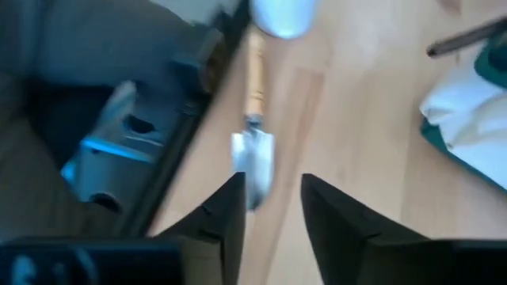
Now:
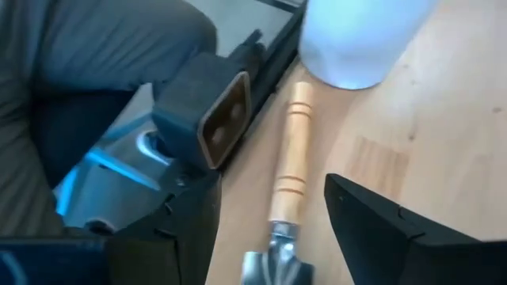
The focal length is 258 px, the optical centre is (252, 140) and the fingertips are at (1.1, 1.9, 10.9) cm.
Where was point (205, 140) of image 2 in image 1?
[205, 73]
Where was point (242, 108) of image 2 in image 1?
[221, 56]
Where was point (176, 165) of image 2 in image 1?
[183, 96]
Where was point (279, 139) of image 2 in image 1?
[245, 74]
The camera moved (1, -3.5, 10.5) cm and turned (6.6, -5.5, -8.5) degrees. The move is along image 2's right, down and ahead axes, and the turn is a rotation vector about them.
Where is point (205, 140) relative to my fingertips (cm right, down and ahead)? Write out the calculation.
Same point in image 1: (205, 73)
Lens distortion: small
Without the rotation = (205, 73) rotated by (-6.6, 5.5, 8.5) degrees = (239, 100)
Disparity in y = 100 - 140 = -40 px
Pixels from centre = 100 - 140 = -40 px
Depth = (focal length * move down - pixels from centre * move ahead) / disparity = (258 * (-3.5) - (-40) * 10.5) / (-40) = (-903 - (-420)) / (-40) = -483 / (-40) = 12.1 cm
Right of the camera = (x - centre x) * depth / focal length = (205 - 252) * 12.1 / 258 = -2.2 cm
Down from the camera = (y - centre y) * depth / focal length = (140 - 140) * 12.1 / 258 = 0.0 cm
From the fingertips = (right, down, depth) - fingertips = (-2.2, 0.0, 12.1) - (1.1, 1.9, 10.9) = (-3.3, -1.9, 1.2) cm
Would the fingertips close on that exact spot? no
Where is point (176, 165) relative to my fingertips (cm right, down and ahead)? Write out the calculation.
Same point in image 1: (183, 96)
Lens distortion: small
Without the rotation = (183, 96) rotated by (-6.6, 5.5, 8.5) degrees = (214, 119)
Disparity in y = 119 - 165 = -46 px
Pixels from centre = 119 - 140 = -21 px
Depth = (focal length * move down - pixels from centre * move ahead) / disparity = (258 * (-3.5) - (-21) * 10.5) / (-46) = (-903 - (-220.5)) / (-46) = -682.5 / (-46) = 14.8 cm
Right of the camera = (x - centre x) * depth / focal length = (176 - 252) * 14.8 / 258 = -4.4 cm
Down from the camera = (y - centre y) * depth / focal length = (165 - 140) * 14.8 / 258 = 1.4 cm
From the fingertips = (right, down, depth) - fingertips = (-4.4, 1.4, 14.8) - (1.1, 1.9, 10.9) = (-5.5, -0.5, 3.9) cm
Would the fingertips close on that exact spot? no
